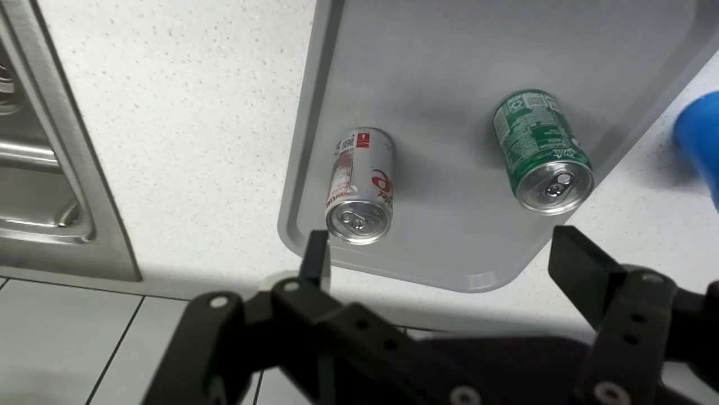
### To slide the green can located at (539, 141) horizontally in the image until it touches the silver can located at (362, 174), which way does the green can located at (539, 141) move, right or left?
Left.

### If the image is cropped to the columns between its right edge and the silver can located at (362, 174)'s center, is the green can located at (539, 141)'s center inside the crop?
Yes.

